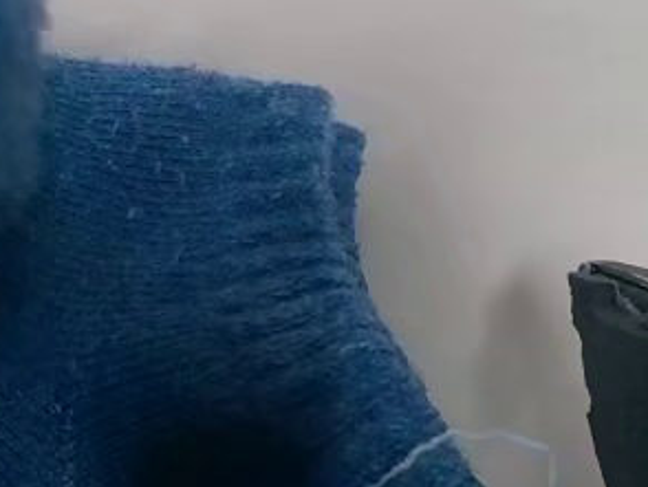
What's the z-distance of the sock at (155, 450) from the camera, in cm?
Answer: The camera sees the sock at (155, 450) at a depth of 8.9 centimeters.
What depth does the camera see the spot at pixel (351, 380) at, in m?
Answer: Along the camera's viewing axis, the spot at pixel (351, 380) is 0.089 meters out.
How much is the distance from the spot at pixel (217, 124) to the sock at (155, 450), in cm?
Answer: A straight line from the spot at pixel (217, 124) to the sock at (155, 450) would be 3.8 centimeters long.
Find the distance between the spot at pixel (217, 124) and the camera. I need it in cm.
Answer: The camera sees the spot at pixel (217, 124) at a depth of 10.1 centimeters.
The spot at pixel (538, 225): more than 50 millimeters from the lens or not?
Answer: Yes
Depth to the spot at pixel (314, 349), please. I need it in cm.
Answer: The spot at pixel (314, 349) lies at roughly 9.0 centimeters from the camera.
